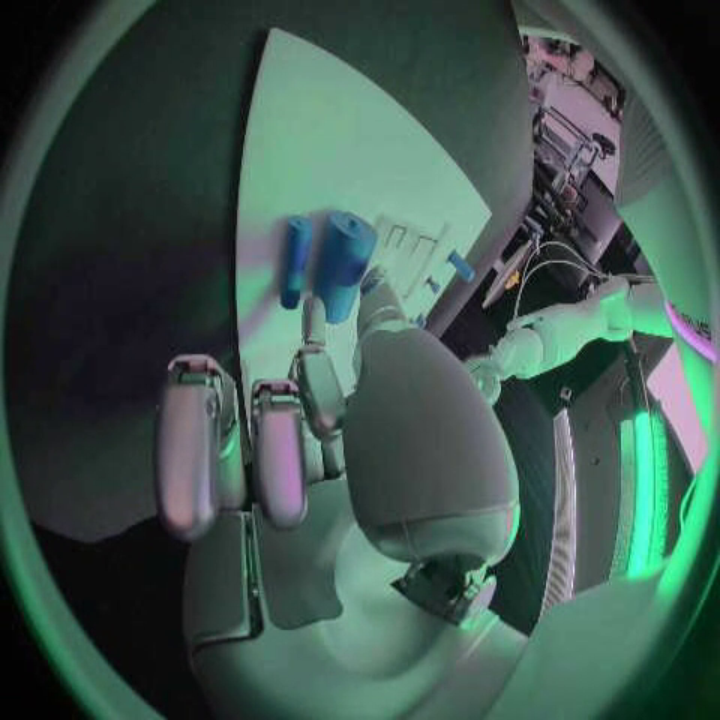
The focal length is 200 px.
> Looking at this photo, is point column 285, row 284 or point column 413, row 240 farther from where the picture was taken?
point column 413, row 240
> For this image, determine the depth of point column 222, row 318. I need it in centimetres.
12.1
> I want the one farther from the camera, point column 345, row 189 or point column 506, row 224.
point column 506, row 224
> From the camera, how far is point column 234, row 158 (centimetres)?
6.6
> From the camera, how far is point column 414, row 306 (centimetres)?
32.1
